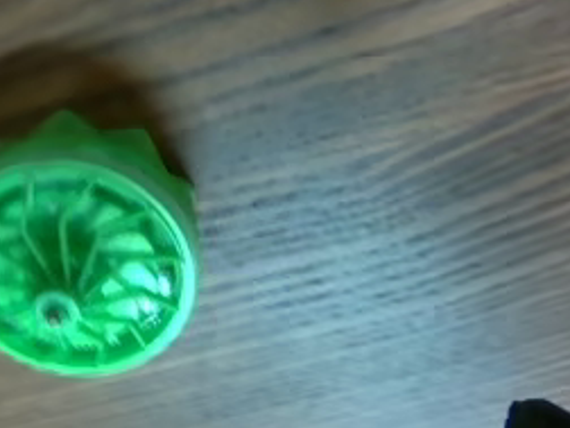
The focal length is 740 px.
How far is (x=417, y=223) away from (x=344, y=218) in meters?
0.016

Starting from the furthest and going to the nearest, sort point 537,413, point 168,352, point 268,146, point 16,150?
point 168,352
point 268,146
point 16,150
point 537,413

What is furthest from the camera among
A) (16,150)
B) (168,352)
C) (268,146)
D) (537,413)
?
(168,352)

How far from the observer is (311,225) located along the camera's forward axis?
0.167 m

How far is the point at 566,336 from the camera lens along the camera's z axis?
0.187 metres

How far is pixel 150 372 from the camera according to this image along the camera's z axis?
18.4 cm

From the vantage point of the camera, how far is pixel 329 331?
0.596 feet

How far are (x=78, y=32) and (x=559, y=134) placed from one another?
99 millimetres

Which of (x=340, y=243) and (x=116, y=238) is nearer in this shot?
(x=116, y=238)

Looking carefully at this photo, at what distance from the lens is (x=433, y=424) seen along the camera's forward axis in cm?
19.8

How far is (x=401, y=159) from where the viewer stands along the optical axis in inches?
6.33

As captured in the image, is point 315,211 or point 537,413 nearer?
point 537,413

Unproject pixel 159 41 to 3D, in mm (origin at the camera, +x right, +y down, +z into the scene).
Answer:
(-25, -34, 143)

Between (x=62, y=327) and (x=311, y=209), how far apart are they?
0.060m

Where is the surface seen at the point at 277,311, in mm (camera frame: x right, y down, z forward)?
(-3, 23, 178)

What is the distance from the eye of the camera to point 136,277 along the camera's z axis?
0.461ft

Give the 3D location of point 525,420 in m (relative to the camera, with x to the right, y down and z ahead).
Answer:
(0.028, 0.025, 0.098)

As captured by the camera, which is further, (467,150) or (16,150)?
(467,150)

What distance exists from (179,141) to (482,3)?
6.4 centimetres

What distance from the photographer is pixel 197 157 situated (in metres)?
0.156

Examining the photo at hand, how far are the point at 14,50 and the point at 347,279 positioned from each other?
3.53 inches

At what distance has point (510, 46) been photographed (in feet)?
0.495

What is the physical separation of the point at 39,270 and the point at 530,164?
103mm
